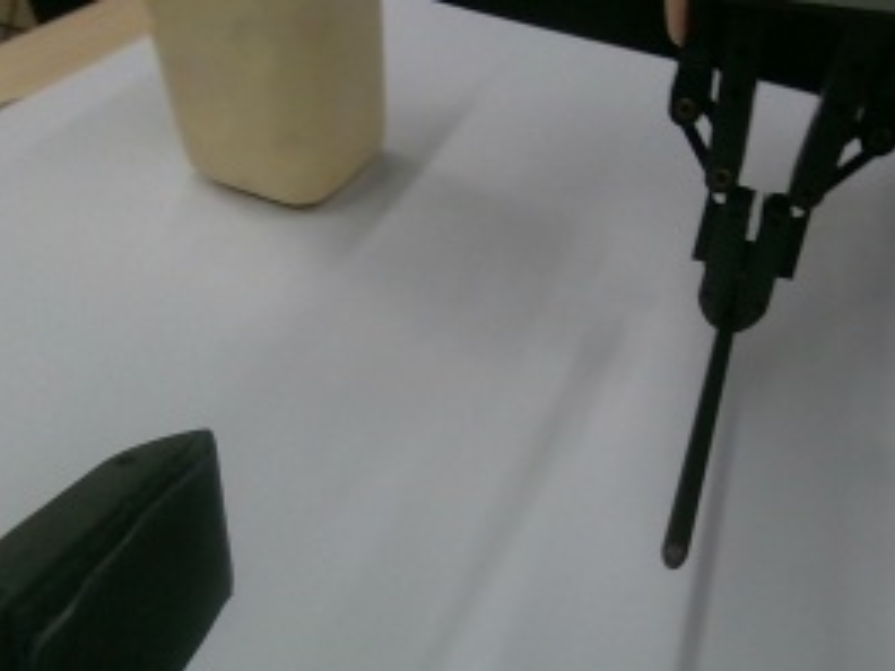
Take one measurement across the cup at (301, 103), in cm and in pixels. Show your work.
True size: about 9.5 cm
Opposite edges: (171, 103), (381, 103)
Apparent size = 381 - 171 = 210 px
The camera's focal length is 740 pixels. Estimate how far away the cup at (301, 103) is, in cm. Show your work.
Distance = focal length * true size / apparent size = 740 * 9.5 / 210 = 33.5 cm
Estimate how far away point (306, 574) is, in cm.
23.3
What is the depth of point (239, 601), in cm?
22.6
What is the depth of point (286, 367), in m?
0.290
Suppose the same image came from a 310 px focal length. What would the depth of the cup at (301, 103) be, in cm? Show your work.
Distance = focal length * true size / apparent size = 310 * 9.5 / 210 = 14.0 cm
